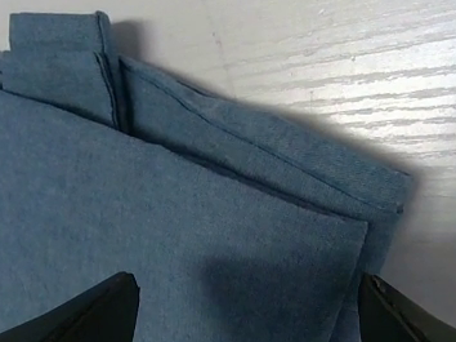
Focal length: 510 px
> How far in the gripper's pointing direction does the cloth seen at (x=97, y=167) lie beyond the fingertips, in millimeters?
Roughly 58 millimeters ahead of the tips.
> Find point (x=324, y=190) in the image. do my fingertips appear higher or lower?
In the image, the fingertips appear lower than point (x=324, y=190).
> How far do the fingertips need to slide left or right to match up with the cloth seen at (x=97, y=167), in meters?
0.059 meters to the left or so.
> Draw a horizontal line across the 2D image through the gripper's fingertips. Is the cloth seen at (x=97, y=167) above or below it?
The cloth seen at (x=97, y=167) appears above the gripper's fingertips in the 2D image.
